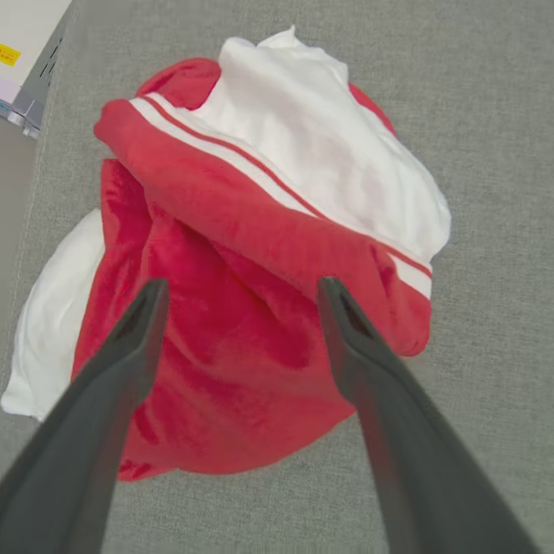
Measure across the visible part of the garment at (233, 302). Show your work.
Actual size ≈ 20.1 cm
Edge pixels: (167, 471), (331, 56)
Apparent size = √((331 - 167)² + (471 - 56)²) = 446 px
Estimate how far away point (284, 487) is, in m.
0.191
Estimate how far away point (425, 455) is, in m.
0.059
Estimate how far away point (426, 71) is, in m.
0.201
